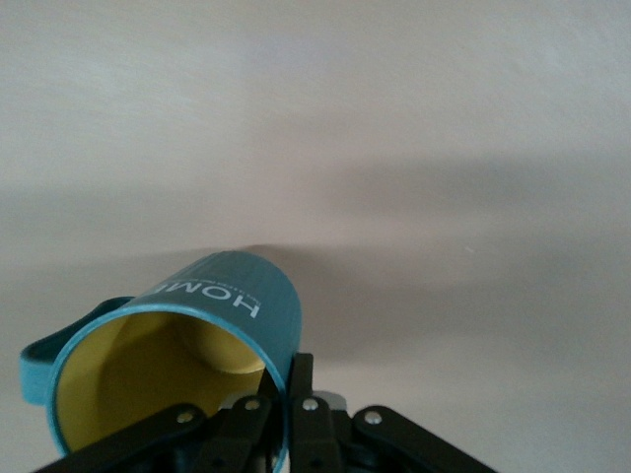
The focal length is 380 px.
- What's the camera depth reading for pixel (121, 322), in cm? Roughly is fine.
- 16 centimeters
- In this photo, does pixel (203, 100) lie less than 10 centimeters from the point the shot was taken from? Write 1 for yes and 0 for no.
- 0
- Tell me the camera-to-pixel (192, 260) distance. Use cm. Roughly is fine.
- 24 centimeters
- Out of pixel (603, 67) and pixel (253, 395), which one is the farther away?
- pixel (603, 67)
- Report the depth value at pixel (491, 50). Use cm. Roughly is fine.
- 20 centimeters
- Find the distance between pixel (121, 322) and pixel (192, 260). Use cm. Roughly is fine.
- 8 centimeters
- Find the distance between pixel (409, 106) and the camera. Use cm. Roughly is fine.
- 21 centimeters
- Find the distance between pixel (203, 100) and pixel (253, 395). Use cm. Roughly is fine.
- 16 centimeters
